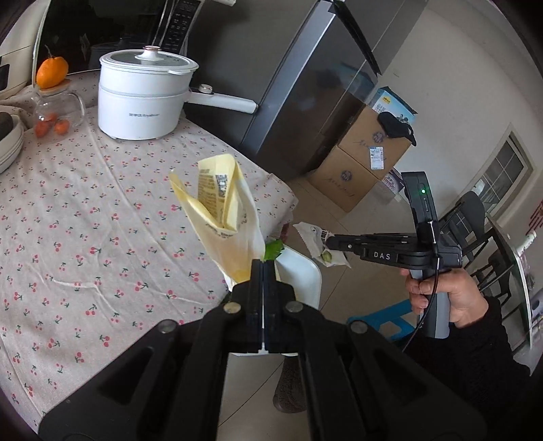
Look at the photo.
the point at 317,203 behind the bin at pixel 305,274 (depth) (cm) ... 68.7
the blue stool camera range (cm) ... 52.6
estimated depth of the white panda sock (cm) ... no white panda sock visible
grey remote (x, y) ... no grey remote visible
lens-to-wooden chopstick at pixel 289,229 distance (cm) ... not in the image
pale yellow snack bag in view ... yes
